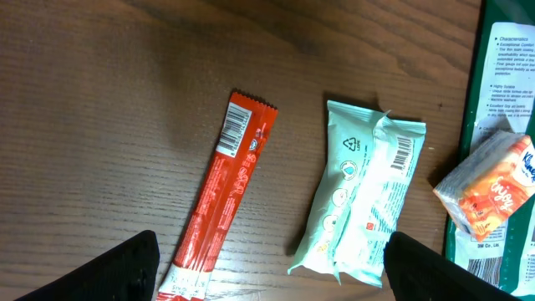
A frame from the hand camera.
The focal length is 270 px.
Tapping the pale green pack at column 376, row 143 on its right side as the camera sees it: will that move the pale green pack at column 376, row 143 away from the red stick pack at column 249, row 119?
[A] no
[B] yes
[A]

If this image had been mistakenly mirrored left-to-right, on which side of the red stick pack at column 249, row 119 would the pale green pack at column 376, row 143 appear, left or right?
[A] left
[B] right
[A]

